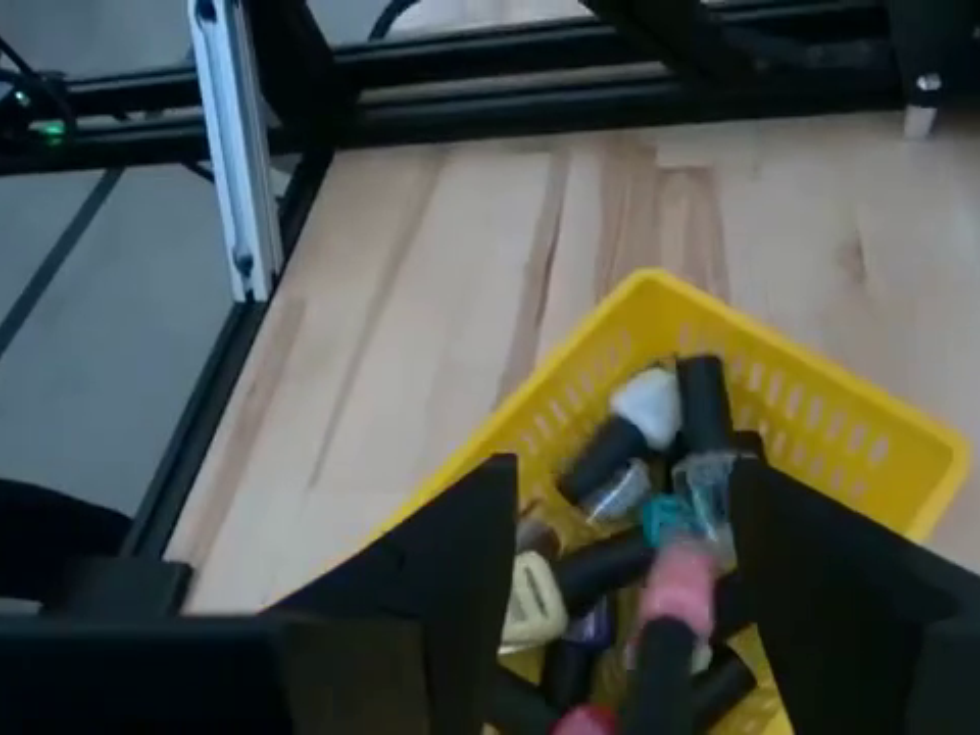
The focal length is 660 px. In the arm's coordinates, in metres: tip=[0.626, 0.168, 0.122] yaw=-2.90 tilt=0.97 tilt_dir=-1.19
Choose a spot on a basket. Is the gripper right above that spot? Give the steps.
Basket: at (858, 425)
Going straight down, the gripper lands at: (675, 645)
Offset right in the picture ≈ 0.059 m
Offset up in the picture ≈ 0.049 m
Picture right, in the arm's axes = (cos(yaw), sin(yaw)) = (cos(-2.90), sin(-2.90)) = (-0.971, -0.239)
Picture up, in the arm's axes = (-sin(yaw), cos(yaw)) = (0.239, -0.971)
Move = offset right × picture right + offset up × picture up = 0.059 × (-0.971, -0.239) + 0.049 × (0.239, -0.971) = (-0.046, -0.062) m
Target = tip + move = (0.626, 0.168) + (-0.046, -0.062) = (0.580, 0.106) m
Distance to move = √((-0.046)² + (-0.062)²) = 0.077 m
Lined up (within 0.02 m)? 0.077 ≥ 0.02, so no
